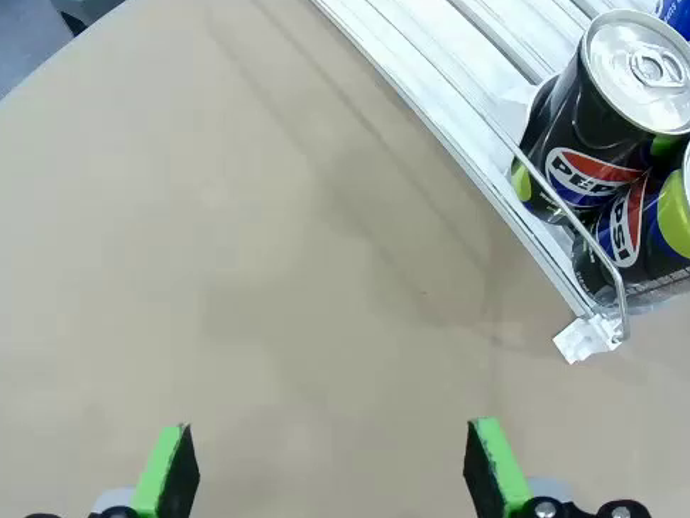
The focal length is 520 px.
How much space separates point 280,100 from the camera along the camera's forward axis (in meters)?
0.293

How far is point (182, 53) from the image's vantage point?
0.308 meters

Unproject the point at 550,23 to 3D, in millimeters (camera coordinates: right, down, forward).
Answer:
(131, -150, 283)

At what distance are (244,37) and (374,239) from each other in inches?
6.23

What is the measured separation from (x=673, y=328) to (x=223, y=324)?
0.253 metres

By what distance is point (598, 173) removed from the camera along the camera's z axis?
0.599 feet

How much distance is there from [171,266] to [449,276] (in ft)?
0.505

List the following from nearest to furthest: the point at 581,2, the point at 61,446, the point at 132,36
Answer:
the point at 61,446 < the point at 581,2 < the point at 132,36

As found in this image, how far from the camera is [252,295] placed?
270mm

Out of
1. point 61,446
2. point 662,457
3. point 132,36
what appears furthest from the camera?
point 132,36

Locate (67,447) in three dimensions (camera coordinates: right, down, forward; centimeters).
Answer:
(-16.7, 11.3, 26.1)

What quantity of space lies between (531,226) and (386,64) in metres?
0.126

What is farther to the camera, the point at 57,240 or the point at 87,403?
the point at 57,240

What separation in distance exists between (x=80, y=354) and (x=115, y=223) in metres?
0.082

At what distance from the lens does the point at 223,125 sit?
293mm

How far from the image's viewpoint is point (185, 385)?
26.4cm

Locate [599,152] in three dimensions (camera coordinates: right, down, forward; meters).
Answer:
(0.094, -0.040, 0.170)

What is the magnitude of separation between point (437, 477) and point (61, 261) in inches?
10.02

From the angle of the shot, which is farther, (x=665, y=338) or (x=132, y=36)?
(x=132, y=36)

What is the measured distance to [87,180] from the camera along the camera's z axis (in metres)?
0.295

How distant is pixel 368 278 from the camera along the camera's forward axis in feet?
0.876

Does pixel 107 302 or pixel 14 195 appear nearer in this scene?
pixel 107 302

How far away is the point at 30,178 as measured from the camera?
0.987ft
